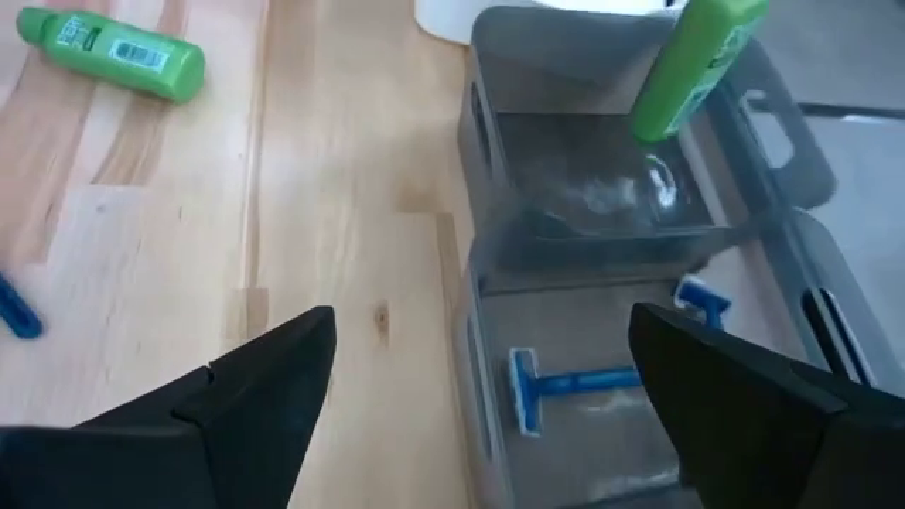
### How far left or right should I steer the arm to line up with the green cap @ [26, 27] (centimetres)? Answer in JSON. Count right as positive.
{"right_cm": -26.2}

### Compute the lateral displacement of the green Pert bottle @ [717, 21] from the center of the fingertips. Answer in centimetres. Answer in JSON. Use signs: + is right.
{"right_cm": 9.2}

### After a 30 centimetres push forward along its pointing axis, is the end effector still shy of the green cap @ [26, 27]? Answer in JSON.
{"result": false}

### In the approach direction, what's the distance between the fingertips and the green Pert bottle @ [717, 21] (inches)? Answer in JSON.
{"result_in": 3.9}

